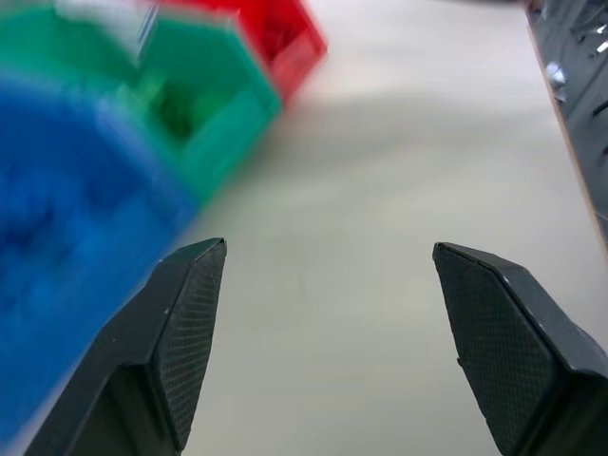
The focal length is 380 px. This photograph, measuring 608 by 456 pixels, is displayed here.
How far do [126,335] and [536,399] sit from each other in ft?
0.22

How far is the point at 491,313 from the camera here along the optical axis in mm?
74

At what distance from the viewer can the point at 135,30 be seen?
0.910ft

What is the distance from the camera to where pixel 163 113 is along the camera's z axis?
28.8 cm

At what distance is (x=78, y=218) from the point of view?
0.19m

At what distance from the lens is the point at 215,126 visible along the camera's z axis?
22.0 cm

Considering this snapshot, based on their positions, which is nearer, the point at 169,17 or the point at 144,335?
the point at 144,335

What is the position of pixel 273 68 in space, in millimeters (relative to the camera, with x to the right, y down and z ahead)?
(-23, -118, 276)

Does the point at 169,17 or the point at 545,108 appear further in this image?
the point at 545,108

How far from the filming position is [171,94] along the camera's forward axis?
0.30m

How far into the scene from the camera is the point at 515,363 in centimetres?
6.6

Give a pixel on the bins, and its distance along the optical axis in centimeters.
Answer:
(114,142), 17.5 centimeters

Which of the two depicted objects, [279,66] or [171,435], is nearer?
[171,435]

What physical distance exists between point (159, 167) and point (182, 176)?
0.043 feet

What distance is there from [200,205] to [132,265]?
0.164 feet

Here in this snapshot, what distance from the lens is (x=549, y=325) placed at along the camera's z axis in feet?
0.20

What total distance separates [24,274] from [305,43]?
10.90 inches

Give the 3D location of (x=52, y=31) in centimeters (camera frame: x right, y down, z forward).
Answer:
(-17.0, -13.4, 25.1)
